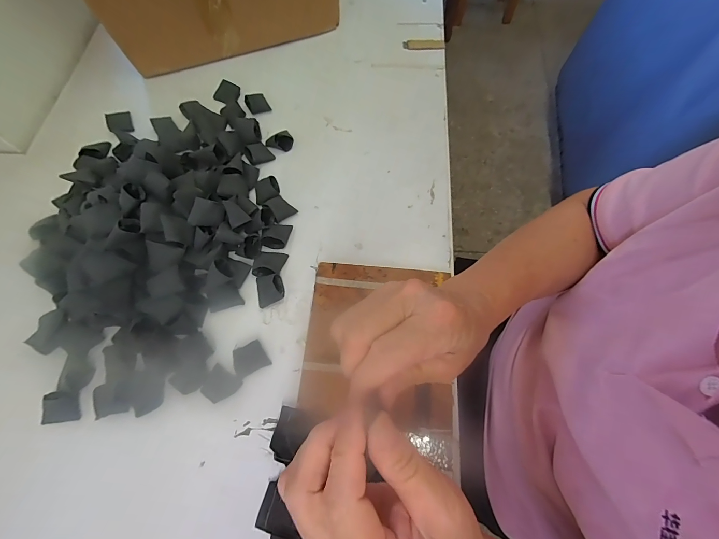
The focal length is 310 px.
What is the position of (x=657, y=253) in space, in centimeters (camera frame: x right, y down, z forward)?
(21.2, -1.2, 22.1)

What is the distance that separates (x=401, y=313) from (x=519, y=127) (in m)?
1.658

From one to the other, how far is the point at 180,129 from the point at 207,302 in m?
0.320

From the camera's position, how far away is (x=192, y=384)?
37.6cm

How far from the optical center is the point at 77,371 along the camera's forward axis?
38.7 cm

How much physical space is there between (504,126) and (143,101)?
145.9cm

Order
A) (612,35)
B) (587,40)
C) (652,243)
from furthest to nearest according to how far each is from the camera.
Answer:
(587,40) → (612,35) → (652,243)

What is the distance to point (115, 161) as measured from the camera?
0.472 m

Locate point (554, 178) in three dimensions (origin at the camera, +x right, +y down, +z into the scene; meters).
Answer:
(0.860, -0.401, 1.371)

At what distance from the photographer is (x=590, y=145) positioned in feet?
3.872

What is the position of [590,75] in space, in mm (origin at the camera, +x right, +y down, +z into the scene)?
(921, -770, 1238)

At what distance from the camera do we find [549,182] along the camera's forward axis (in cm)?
136.2

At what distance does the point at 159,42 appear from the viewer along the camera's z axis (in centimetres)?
53.6

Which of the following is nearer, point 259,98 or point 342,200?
point 342,200

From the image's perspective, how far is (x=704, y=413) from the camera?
0.563 ft

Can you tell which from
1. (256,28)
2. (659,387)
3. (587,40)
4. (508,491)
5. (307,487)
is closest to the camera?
(307,487)

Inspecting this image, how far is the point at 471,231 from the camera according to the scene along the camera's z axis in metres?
1.286

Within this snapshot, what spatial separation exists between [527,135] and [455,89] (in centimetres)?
41.5

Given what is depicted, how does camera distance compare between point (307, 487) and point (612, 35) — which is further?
point (612, 35)

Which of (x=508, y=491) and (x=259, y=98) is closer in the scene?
(x=508, y=491)

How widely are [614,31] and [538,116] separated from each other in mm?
377

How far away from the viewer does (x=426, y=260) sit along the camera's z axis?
1.452 feet

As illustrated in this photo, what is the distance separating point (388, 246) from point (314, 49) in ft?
1.343
